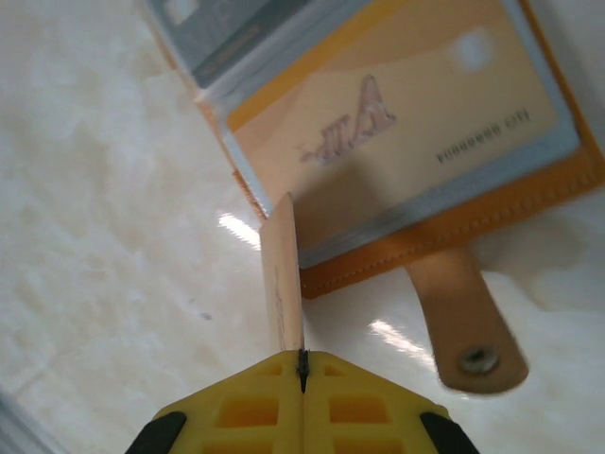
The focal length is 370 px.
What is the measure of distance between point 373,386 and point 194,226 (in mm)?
113

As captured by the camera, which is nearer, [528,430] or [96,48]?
[528,430]

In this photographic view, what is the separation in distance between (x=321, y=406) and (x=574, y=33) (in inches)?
4.42

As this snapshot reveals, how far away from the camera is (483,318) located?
103 millimetres

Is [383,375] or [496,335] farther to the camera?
[383,375]

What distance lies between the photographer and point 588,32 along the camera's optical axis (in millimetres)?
96

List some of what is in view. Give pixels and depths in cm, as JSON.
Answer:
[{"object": "card", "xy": [282, 274], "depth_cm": 11.0}]

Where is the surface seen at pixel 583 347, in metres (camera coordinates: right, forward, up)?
(0.088, 0.115, -0.037)

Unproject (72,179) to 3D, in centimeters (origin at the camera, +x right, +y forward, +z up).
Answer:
(-11.4, 18.3, 2.6)

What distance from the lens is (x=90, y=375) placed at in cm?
22.0

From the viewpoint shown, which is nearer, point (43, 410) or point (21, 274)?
point (21, 274)

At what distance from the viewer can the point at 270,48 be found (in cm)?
12.2

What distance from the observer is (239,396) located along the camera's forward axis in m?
0.070

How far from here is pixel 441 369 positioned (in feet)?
0.333

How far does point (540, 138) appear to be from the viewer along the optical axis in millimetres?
99

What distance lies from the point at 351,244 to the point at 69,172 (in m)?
0.148

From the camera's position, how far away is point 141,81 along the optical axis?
153 millimetres

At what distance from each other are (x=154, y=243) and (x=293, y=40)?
0.109m
